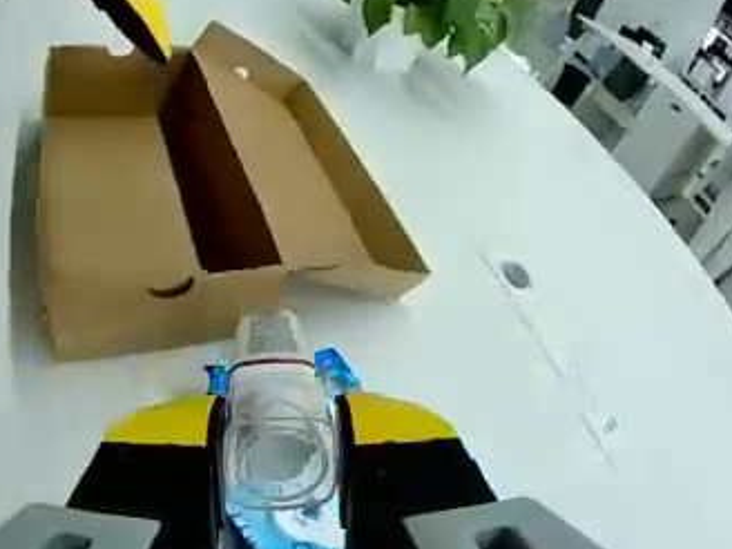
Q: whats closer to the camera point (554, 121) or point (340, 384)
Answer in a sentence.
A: Comparing how far point (554, 121) and point (340, 384) are from the camera, the nearer is point (340, 384).
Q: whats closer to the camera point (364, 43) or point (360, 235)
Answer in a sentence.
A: Comparing how far point (364, 43) and point (360, 235) are from the camera, the nearer is point (360, 235).
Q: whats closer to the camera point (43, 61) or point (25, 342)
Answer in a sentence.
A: Comparing how far point (43, 61) and point (25, 342) are from the camera, the nearer is point (25, 342).
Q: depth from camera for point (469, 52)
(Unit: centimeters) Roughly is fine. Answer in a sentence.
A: Point (469, 52) is at a depth of 64 centimeters.
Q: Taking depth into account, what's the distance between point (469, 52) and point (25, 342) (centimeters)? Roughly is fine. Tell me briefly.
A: Straight-line distance, point (469, 52) to point (25, 342): 67 centimeters.
